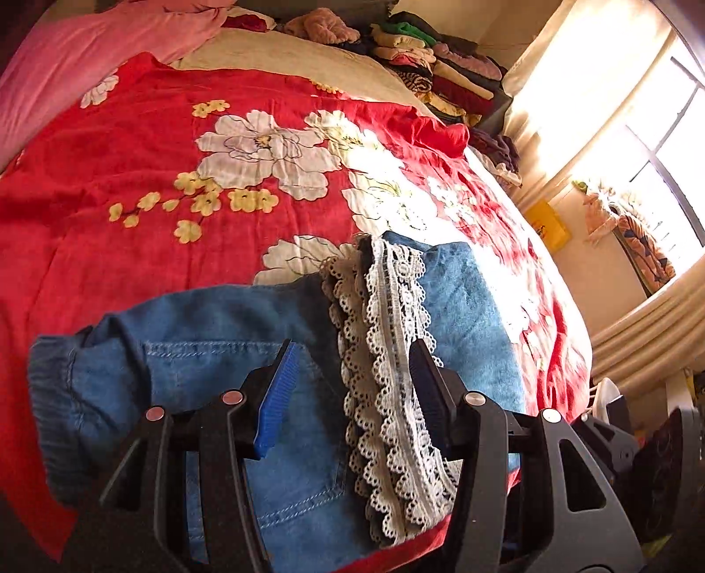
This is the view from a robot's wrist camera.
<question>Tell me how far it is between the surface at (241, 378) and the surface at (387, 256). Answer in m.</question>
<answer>Roughly 0.121 metres in a straight line.</answer>
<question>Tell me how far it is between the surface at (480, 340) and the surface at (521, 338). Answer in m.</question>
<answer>Roughly 0.123 metres in a straight line.</answer>
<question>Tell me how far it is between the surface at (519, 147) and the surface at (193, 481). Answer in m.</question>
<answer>Roughly 2.163 metres in a straight line.</answer>
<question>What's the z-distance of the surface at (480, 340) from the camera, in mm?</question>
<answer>Roughly 214 millimetres.</answer>
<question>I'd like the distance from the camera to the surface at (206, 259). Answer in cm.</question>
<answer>Roughly 17.5 centimetres from the viewpoint.</answer>
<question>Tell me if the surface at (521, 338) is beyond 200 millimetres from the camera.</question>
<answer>Yes</answer>
